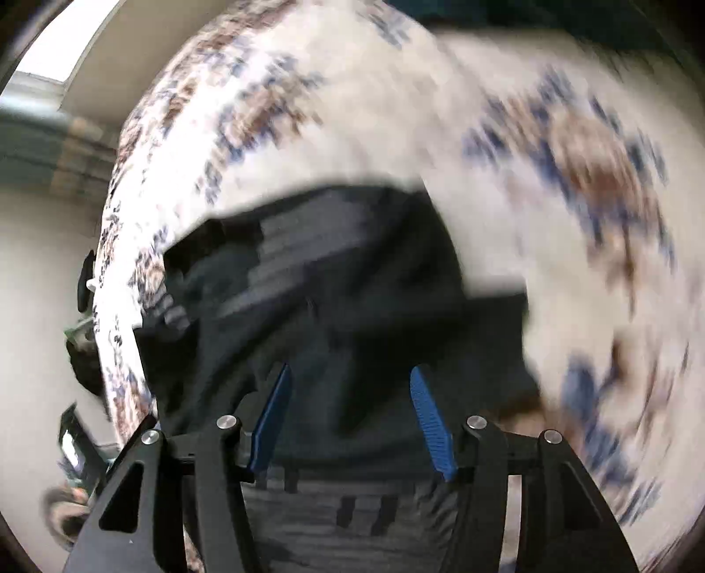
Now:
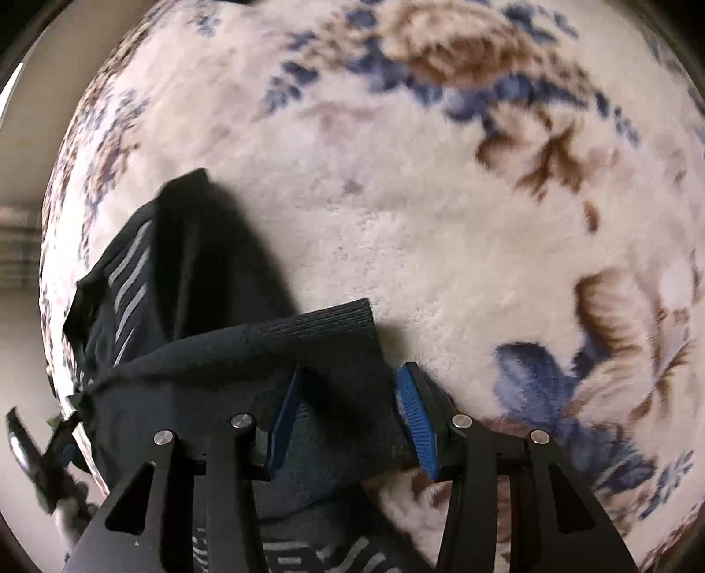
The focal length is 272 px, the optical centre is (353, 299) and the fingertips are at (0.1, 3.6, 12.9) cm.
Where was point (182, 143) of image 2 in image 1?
[382, 141]
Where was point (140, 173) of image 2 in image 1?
[324, 146]
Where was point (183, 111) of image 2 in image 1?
[379, 112]
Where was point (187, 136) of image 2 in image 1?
[387, 138]
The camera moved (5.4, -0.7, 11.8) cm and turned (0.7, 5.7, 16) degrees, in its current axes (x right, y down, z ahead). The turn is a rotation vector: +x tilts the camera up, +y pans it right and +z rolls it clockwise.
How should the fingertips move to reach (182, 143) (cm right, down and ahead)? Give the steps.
Match in image 1: (382, 141)
Lens distortion: too large to triangulate
Depth by eye ≈ 15.9 cm
Right of the camera ≈ -13.7 cm
Down from the camera ≈ -12.6 cm
From the fingertips = (right, down, depth) − fingertips = (-13.7, -12.6, 15.9) − (0.1, 3.6, 12.9) = (-13.8, -16.2, 3.0) cm
Would closing now pinch that exact spot? no
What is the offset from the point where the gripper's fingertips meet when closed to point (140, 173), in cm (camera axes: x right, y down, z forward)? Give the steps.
Match in image 1: (324, 146)
Lens distortion: too large to triangulate
Depth by eye ≈ 17.5 cm
Right of the camera ≈ -20.0 cm
Down from the camera ≈ -11.9 cm
From the fingertips = (right, down, depth) − fingertips = (-20.0, -11.9, 17.5) − (0.1, 3.6, 12.9) = (-20.1, -15.5, 4.6) cm
Would closing now pinch that exact spot? no
